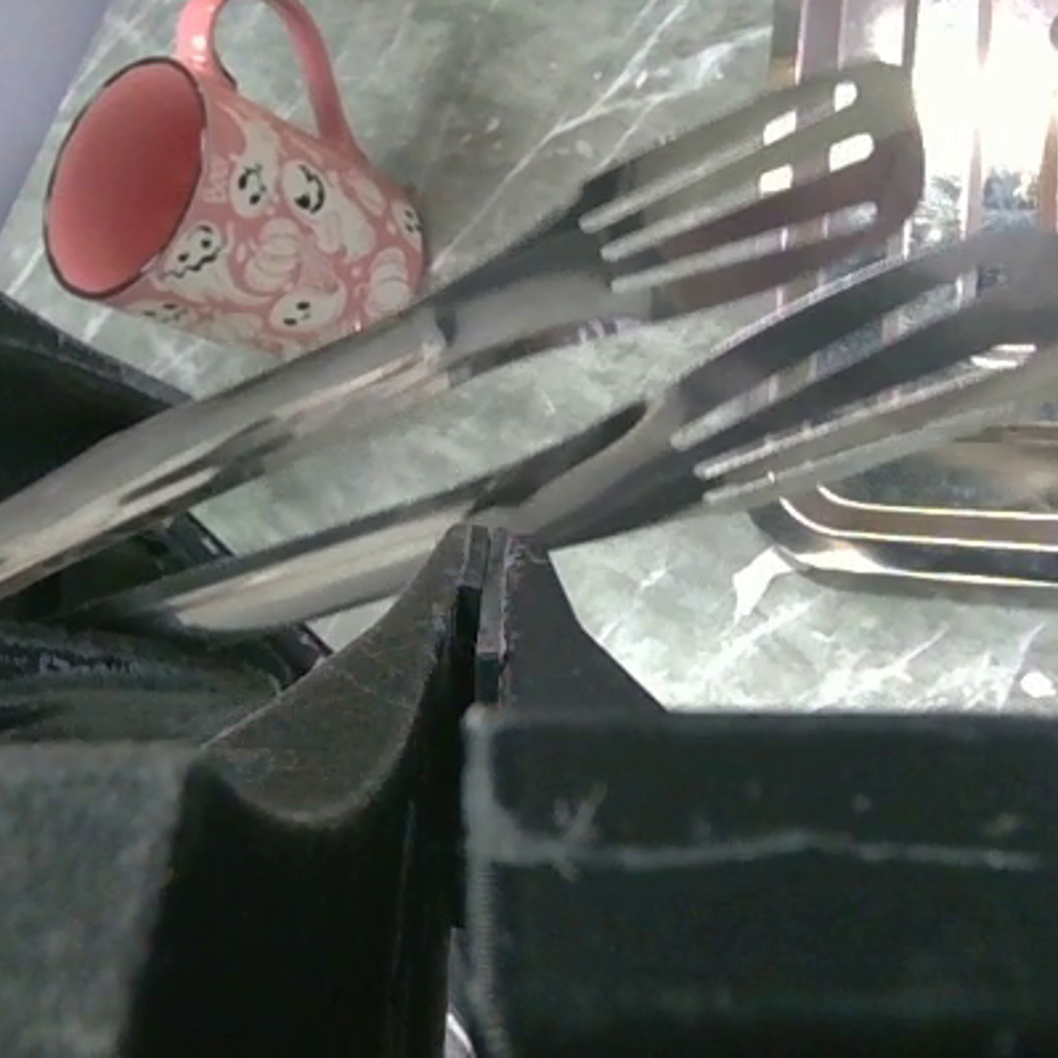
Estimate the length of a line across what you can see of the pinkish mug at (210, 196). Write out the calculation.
Real size ≈ 12.4 cm
Edge pixels: (60, 277), (345, 124)
Size in the image = √((345 − 60)² + (277 − 124)²) = 323 px
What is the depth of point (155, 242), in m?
0.388
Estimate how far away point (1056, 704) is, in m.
0.305
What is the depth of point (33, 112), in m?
0.660
